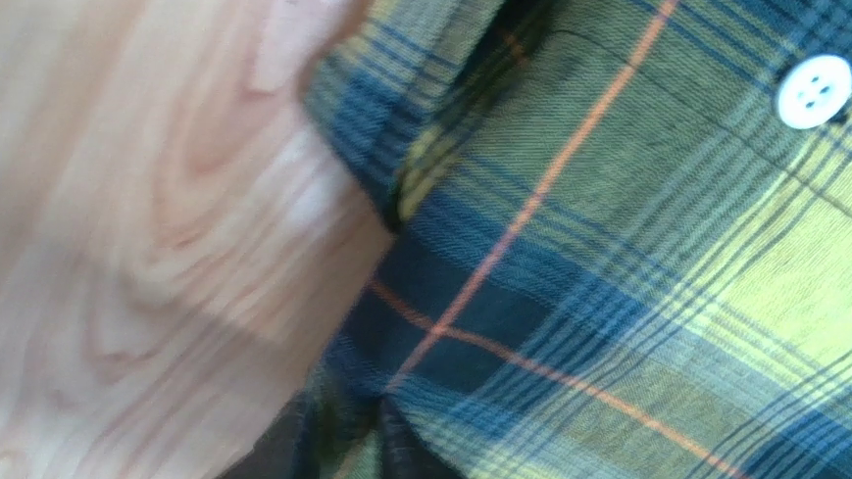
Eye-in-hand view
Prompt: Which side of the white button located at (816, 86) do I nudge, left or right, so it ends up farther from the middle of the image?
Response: left

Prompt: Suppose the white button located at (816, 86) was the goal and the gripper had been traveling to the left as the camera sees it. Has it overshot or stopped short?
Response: overshot

